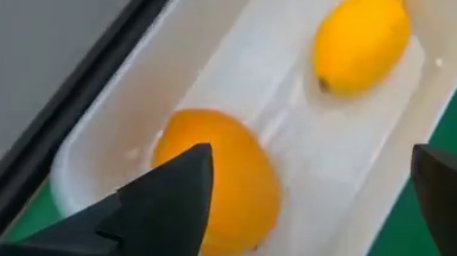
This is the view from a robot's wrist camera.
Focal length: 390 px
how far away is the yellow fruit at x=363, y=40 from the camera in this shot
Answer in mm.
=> About 213 millimetres.
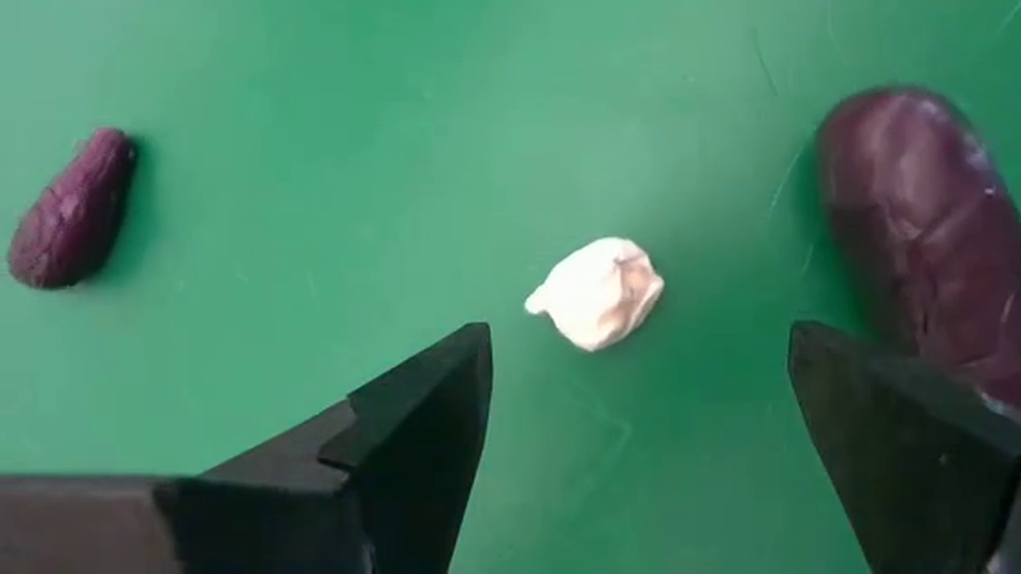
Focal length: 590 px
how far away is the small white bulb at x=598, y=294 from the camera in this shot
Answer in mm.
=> About 161 millimetres.
